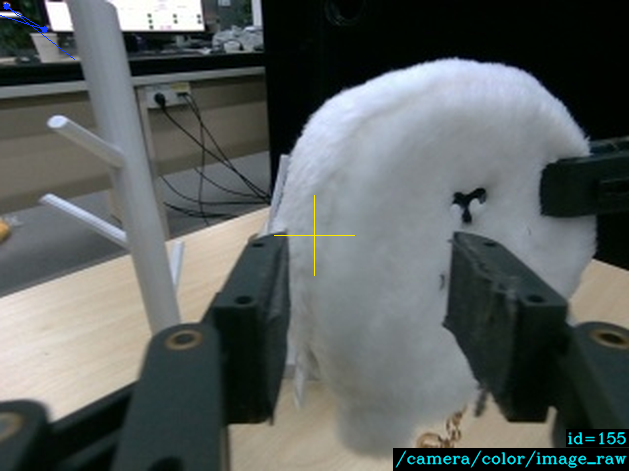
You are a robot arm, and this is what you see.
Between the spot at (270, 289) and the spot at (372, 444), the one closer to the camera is the spot at (270, 289).
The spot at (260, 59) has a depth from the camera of 1231 millimeters.
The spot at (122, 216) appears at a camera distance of 237 millimeters.
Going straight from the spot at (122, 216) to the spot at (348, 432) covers 167 millimeters.
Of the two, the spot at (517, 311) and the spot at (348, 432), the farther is the spot at (348, 432).
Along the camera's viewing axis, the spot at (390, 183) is 125 millimeters out.
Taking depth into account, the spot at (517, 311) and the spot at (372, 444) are 95 millimeters apart.
